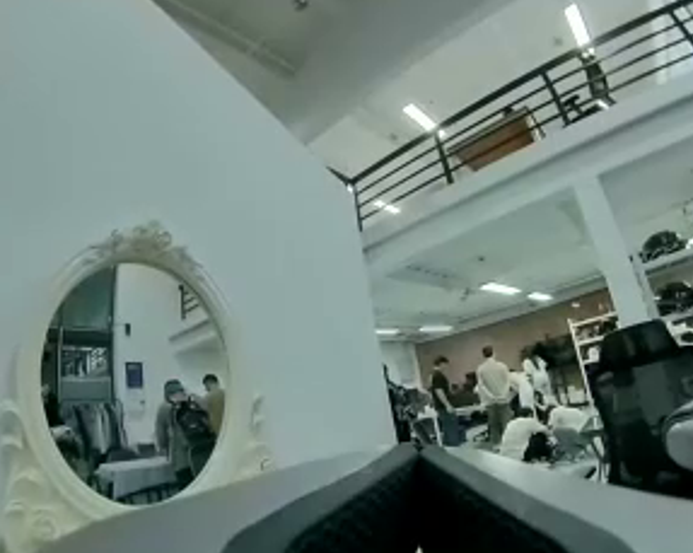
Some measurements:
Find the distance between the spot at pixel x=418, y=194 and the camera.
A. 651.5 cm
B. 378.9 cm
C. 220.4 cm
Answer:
B.
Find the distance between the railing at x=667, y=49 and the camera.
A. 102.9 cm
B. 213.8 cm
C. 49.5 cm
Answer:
B.
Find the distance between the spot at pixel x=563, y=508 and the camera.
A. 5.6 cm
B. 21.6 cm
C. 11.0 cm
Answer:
A.
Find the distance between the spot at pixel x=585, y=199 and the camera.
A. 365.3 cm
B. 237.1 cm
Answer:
B.
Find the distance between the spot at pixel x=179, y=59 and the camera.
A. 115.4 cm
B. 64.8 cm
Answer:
A.
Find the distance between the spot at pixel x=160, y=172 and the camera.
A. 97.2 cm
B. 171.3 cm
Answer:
A.
